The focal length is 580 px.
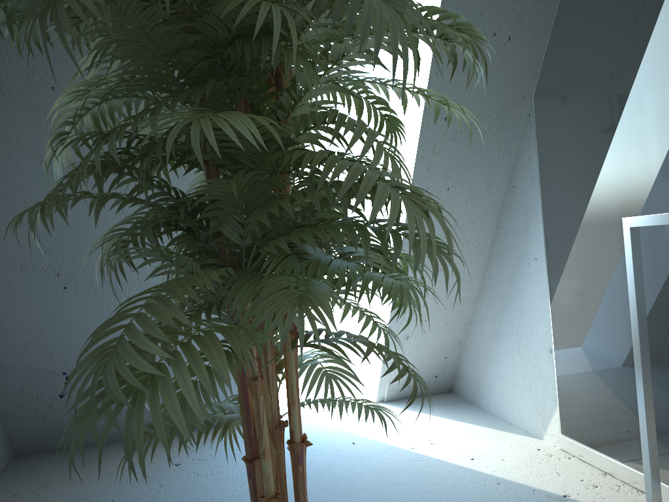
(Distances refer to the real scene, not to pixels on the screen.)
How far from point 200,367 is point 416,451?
1811 mm

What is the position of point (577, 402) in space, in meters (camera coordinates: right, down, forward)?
(0.89, 0.55, 2.11)

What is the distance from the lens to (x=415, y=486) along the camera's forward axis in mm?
2006

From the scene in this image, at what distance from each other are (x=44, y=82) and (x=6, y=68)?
11 cm

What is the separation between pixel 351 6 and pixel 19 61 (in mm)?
1444

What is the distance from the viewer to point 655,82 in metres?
1.64

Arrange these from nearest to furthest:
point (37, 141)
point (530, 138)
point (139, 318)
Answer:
point (139, 318) → point (37, 141) → point (530, 138)

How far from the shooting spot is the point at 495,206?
2.52m

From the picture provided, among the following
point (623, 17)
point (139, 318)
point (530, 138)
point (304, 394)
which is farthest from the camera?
point (304, 394)

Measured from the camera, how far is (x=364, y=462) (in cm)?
227

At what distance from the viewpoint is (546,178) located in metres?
2.19

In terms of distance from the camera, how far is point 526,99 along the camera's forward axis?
7.33 ft

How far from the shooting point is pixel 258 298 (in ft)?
2.72

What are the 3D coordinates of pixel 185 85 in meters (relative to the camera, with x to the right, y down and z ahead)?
(-0.27, -0.31, 1.07)

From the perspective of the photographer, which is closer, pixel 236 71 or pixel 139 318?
pixel 139 318

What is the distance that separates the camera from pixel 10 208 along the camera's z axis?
79.3 inches

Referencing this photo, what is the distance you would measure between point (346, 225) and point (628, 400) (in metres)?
1.45

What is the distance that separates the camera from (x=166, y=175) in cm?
134

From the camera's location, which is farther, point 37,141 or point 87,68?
point 37,141

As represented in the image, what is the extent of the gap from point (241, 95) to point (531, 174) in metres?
1.52

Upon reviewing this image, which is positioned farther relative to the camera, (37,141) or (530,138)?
(530,138)

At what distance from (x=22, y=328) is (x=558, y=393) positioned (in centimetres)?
212

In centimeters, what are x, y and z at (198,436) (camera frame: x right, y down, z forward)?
(-25, 34, 107)
